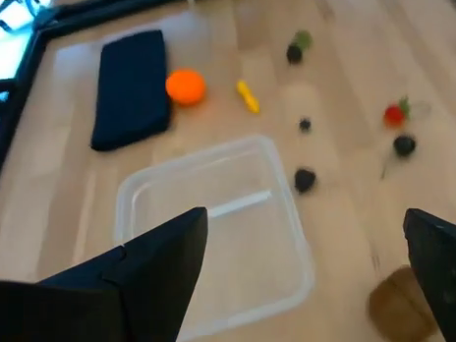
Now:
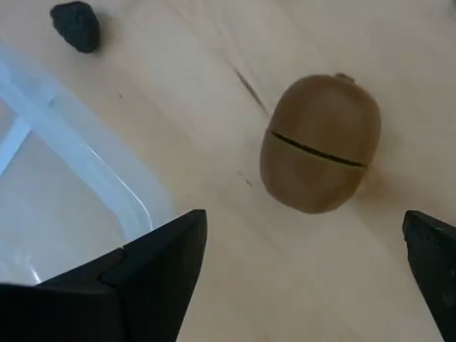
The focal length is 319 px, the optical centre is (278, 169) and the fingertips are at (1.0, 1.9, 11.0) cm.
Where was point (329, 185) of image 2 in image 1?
[412, 329]
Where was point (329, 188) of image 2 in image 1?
[412, 330]
